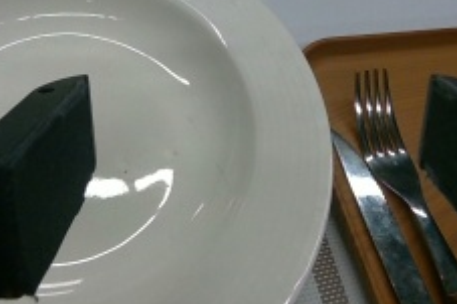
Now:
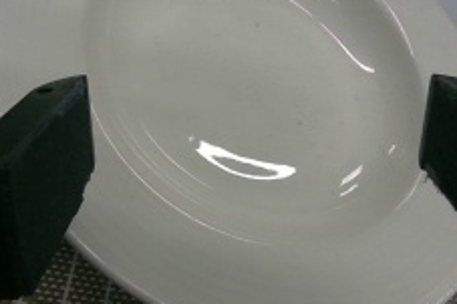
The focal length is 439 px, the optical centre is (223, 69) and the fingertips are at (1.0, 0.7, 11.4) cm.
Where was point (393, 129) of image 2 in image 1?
[229, 142]
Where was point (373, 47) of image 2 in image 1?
[189, 56]
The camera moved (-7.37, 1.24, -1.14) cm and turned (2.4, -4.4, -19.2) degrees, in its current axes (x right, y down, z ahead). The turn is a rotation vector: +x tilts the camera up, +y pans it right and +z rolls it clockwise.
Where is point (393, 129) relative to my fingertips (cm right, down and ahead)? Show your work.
Match in image 1: (229, 142)
Lens distortion: small
Corrected for the turn = (229, 142) rotated by (-2.4, 4.4, 19.2) degrees = (235, 164)
Disparity in x = 235 - 393 = -158 px
Pixels from centre = 235 - 223 = 12 px
Depth = (focal length * move right - pixels from centre * move ahead) / disparity = (439 * (-7.37) - 12 * (-1.14)) / (-158) = (-3235.43 - (-13.68)) / (-158) = -3221.75 / (-158) = 20.4 cm
Right of the camera = (x - centre x) * depth / focal length = (393 - 223) * 20.4 / 439 = 7.9 cm
Down from the camera = (y - centre y) * depth / focal length = (129 - 69) * 20.4 / 439 = 2.8 cm
From the fingertips = (right, down, depth) - fingertips = (7.9, 2.8, 20.4) - (1.0, 0.7, 11.4) = (6.9, 2.1, 9.0) cm
Between the fingers? no
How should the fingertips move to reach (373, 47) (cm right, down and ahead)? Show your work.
Match in image 1: (189, 56)
Lens distortion: small
Corrected for the turn = (189, 56) rotated by (-2.4, 4.4, 19.2) degrees = (225, 69)
Disparity in x = 225 - 373 = -148 px
Pixels from centre = 225 - 223 = 2 px
Depth = (focal length * move right - pixels from centre * move ahead) / disparity = (439 * (-7.37) - 2 * (-1.14)) / (-148) = (-3235.43 - (-2.28)) / (-148) = -3233.15 / (-148) = 21.8 cm
Right of the camera = (x - centre x) * depth / focal length = (373 - 223) * 21.8 / 439 = 7.4 cm
Down from the camera = (y - centre y) * depth / focal length = (47 - 69) * 21.8 / 439 = -1.1 cm
From the fingertips = (right, down, depth) - fingertips = (7.4, -1.1, 21.8) - (1.0, 0.7, 11.4) = (6.4, -1.8, 10.4) cm
Between the fingers? no
